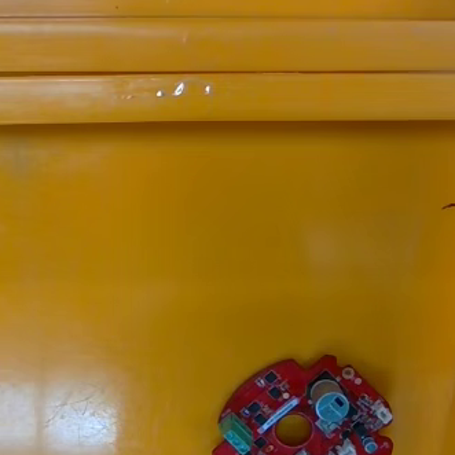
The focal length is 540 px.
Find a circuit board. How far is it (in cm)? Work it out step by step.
Position in the image: (303, 447)
Edges: (219, 443), (391, 423)
Apparent size = sqrt((391 - 219)**2 + (443 - 423)**2) = 173 px
Real size ~ 9.0 cm
Depth = focal length * real size / apparent size = 540 * 9.0 / 173 = 28.1 cm
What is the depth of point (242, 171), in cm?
24.7
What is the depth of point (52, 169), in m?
0.243
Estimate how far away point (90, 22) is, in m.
0.173
